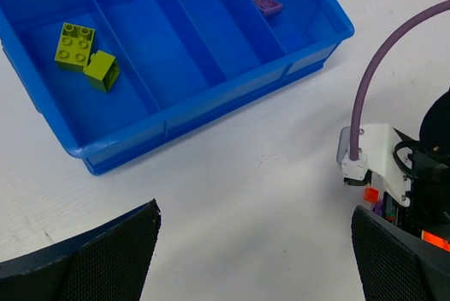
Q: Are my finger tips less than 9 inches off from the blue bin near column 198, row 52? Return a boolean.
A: False
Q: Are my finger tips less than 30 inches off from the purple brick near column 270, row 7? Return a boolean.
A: True
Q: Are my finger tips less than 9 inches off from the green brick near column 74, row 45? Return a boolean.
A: False
